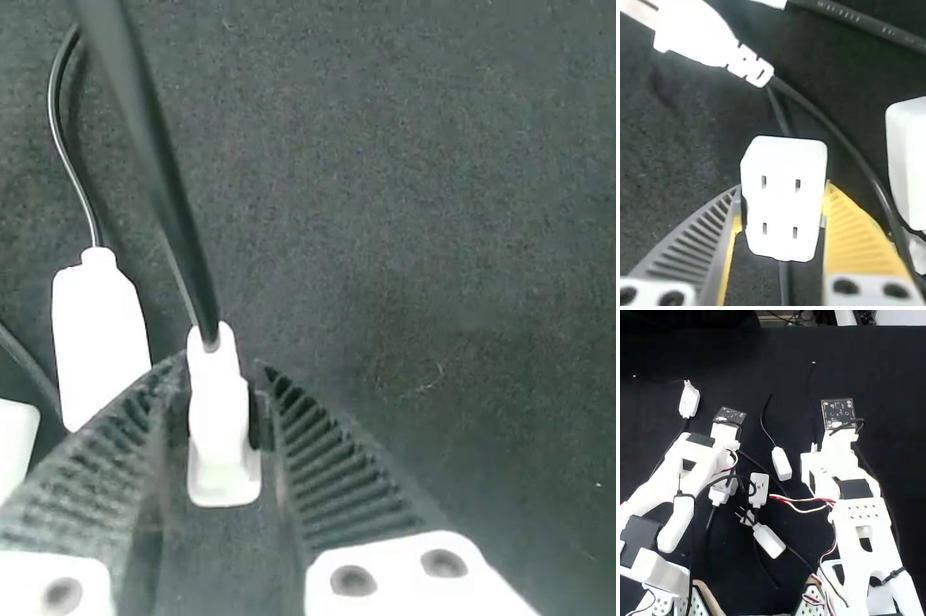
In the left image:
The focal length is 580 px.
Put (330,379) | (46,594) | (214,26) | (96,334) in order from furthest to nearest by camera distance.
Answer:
(214,26), (330,379), (96,334), (46,594)

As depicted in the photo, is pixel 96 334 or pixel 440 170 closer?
pixel 96 334

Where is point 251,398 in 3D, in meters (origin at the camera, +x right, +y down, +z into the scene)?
(-0.012, 0.019, 0.123)

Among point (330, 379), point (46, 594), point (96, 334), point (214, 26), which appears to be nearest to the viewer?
point (46, 594)

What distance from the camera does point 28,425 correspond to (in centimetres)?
17.2

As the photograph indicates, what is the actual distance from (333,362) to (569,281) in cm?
7.8

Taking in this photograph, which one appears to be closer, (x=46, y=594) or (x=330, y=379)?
(x=46, y=594)

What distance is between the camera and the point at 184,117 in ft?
0.653

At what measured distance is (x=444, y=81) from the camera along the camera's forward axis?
0.202 meters

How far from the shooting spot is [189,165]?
0.196 metres

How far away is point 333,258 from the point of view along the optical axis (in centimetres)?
19.1

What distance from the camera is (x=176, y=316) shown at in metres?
0.187

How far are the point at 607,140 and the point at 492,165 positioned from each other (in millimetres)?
38

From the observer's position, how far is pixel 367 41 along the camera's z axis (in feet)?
0.670

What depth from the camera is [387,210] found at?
0.635ft

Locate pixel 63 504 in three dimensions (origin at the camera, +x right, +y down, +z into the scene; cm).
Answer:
(-3.7, 2.9, 8.5)

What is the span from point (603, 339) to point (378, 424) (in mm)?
74

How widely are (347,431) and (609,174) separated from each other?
14.3 centimetres

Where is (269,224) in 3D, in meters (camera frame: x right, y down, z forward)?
(-0.013, -0.028, 0.192)

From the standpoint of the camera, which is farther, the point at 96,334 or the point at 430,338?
the point at 430,338

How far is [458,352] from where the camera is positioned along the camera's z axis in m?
0.186

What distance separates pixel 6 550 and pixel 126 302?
0.101 meters

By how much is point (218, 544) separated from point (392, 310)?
8.9 centimetres
